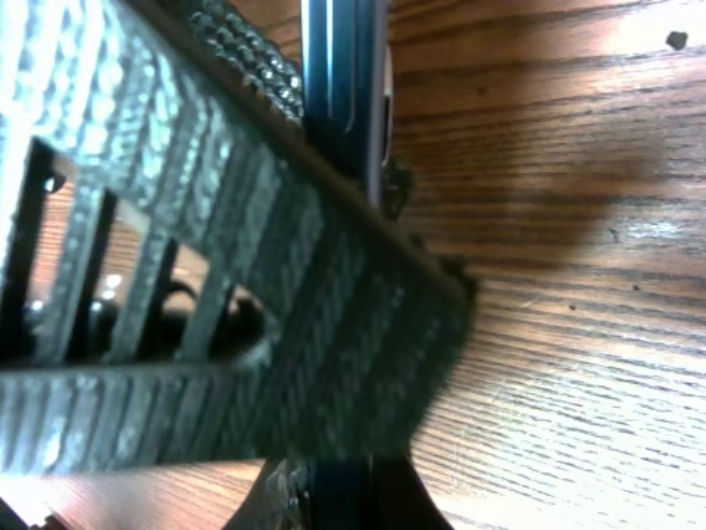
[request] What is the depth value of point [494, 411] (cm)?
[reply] That's 13.6 centimeters.
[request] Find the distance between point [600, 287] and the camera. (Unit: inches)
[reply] Depth: 4.4 inches.
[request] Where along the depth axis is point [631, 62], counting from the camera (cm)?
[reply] 9.7 centimeters from the camera.
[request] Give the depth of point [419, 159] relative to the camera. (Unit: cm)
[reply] That's 13.1 centimeters.
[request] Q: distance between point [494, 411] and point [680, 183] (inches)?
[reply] ~3.0 inches
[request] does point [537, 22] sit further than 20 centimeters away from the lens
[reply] no
